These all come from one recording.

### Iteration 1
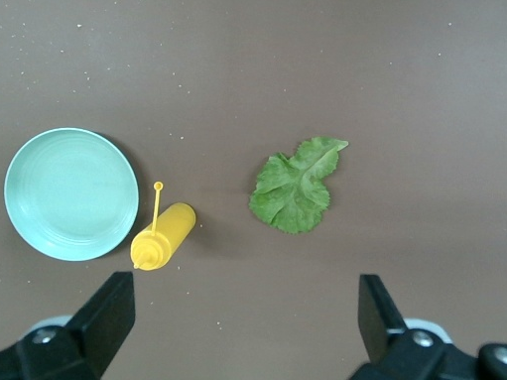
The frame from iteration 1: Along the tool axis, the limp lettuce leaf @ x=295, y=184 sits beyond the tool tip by 0.40 meters.

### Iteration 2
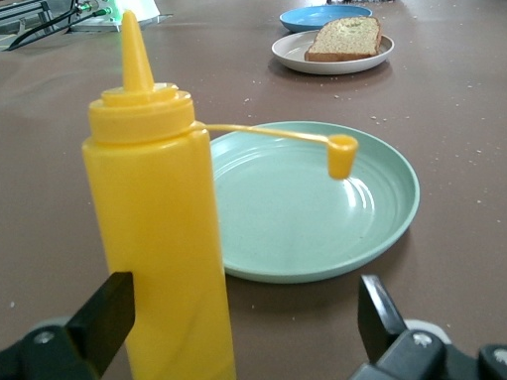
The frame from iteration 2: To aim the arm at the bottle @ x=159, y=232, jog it 0.03 meters to the left and 0.04 meters up.
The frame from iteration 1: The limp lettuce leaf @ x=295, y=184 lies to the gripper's right.
